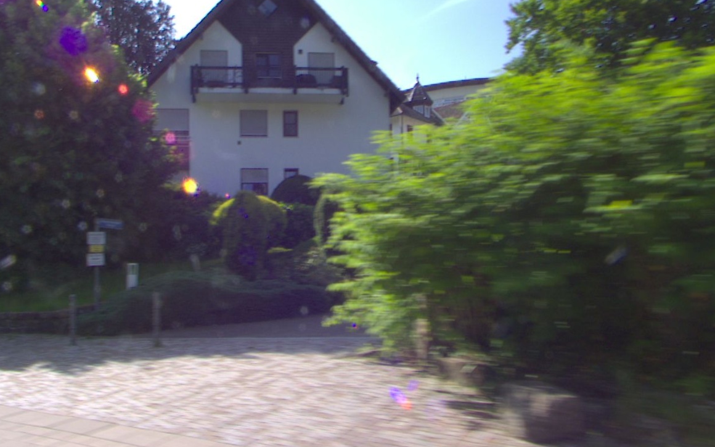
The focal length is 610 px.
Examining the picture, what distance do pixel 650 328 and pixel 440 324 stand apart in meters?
2.16

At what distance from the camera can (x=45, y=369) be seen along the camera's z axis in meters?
7.59

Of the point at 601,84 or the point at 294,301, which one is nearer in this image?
the point at 601,84

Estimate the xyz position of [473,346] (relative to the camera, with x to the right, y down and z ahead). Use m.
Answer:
(1.31, 1.36, 7.10)

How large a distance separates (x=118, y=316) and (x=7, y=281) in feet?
16.5

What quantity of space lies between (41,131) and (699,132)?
46.1 feet

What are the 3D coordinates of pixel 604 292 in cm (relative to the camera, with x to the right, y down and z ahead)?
(243, 67, 635)

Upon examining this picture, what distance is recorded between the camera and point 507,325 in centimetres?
715

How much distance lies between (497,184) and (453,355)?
6.44ft

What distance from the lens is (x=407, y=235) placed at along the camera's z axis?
557 centimetres

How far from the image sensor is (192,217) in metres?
23.9

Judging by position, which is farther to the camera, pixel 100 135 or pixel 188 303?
pixel 100 135

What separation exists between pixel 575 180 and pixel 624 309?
147 cm

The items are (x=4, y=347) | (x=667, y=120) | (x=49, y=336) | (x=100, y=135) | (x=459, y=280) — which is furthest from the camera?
(x=100, y=135)

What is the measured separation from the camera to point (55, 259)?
1762 cm

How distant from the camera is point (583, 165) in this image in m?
5.36

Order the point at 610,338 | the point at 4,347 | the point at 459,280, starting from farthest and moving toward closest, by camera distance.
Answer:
the point at 4,347
the point at 610,338
the point at 459,280

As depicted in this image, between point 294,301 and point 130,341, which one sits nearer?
point 130,341

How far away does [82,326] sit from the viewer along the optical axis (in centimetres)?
1135

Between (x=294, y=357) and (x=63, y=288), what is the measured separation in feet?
30.9

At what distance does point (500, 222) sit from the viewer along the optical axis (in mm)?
6026

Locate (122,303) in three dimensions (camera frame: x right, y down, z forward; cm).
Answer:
(-458, 148, 1131)

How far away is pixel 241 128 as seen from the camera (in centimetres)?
2940
